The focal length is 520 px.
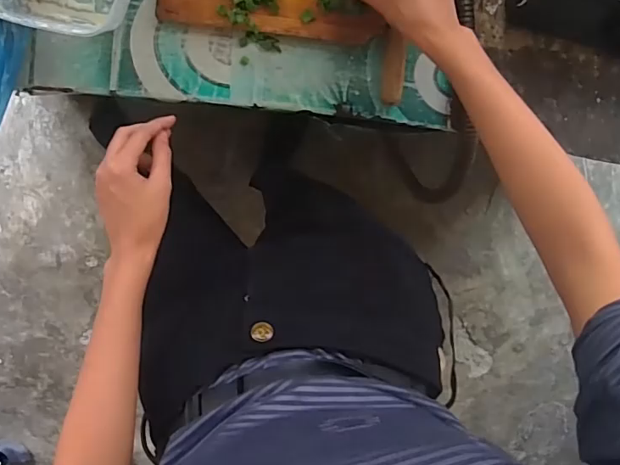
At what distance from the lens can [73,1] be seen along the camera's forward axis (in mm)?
452

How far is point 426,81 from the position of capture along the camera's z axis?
0.551 m

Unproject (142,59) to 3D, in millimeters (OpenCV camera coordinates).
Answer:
(-166, -175, 488)

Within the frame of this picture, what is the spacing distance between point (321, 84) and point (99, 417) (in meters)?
0.384

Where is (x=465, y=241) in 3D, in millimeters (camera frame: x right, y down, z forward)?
(480, 33, 1559)

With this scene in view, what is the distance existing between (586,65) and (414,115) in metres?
0.265

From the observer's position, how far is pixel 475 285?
1.641 metres

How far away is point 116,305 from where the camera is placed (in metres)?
0.408

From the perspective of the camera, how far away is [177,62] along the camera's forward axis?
496mm

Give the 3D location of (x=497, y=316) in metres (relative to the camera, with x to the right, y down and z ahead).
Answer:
(0.650, 0.293, 1.703)

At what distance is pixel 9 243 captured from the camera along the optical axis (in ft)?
4.240

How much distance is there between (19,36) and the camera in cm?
41.1

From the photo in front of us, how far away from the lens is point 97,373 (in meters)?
0.380

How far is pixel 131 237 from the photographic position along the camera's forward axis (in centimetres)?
42.4

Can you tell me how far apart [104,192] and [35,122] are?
38.39 inches
